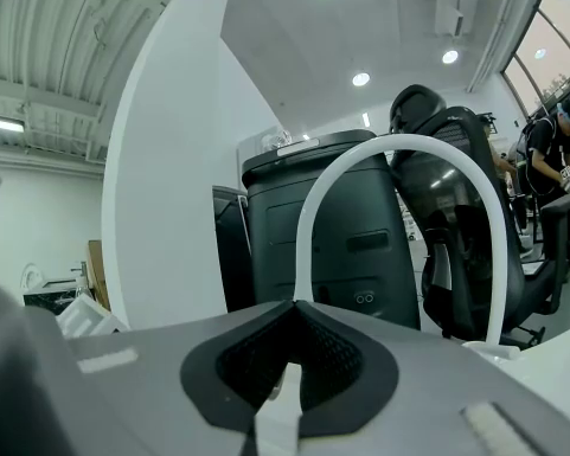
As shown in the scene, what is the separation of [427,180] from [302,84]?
5.779m

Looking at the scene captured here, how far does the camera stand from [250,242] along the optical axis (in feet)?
2.196

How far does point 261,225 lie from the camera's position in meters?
0.629

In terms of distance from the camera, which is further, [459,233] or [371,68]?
[371,68]

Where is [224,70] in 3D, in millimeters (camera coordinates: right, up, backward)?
(-856, 2103, -1869)

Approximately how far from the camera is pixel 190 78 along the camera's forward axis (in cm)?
41.9

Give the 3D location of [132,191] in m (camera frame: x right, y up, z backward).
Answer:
(-0.310, 0.069, -0.301)

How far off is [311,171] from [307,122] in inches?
264.14

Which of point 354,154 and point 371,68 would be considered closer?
point 354,154

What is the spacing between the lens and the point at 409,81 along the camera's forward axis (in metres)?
3.795

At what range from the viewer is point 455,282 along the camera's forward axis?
0.428 metres

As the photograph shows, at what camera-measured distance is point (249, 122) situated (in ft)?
7.417

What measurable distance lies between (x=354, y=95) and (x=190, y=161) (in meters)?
6.419

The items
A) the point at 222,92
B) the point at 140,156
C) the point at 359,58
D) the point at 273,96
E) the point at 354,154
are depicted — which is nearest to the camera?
the point at 354,154

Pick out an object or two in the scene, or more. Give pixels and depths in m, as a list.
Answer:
- slim white faucet (399, 141): 0.141 m

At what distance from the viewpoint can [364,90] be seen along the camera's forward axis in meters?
4.473

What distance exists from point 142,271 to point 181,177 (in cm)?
23.6

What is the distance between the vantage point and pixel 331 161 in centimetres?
52.6
